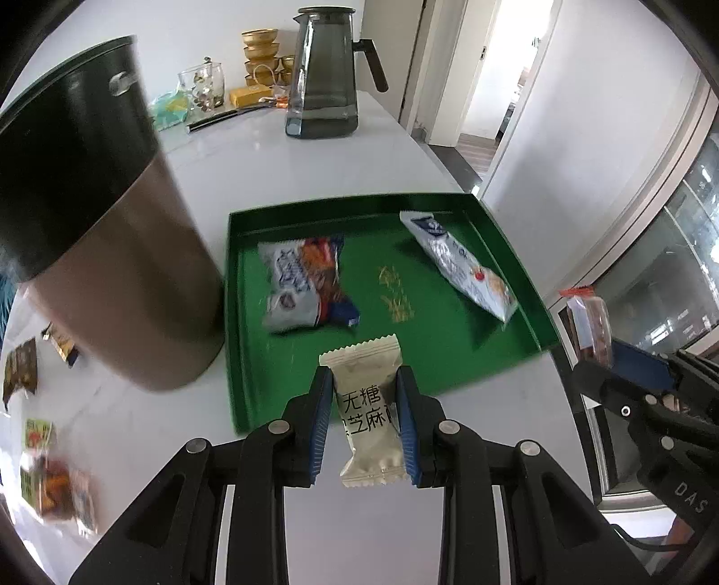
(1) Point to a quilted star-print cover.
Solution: Not in the image.
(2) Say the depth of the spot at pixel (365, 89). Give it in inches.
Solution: 70.7
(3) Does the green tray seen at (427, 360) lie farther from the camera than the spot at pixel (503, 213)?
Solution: No.
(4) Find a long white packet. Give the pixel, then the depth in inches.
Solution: (463, 266), 10.4 inches
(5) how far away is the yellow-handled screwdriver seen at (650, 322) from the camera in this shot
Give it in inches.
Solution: No yellow-handled screwdriver visible.
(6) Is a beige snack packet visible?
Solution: Yes.
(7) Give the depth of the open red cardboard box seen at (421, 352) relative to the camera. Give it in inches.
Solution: Not in view.
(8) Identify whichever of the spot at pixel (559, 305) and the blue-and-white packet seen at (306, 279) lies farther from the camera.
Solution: spot at pixel (559, 305)
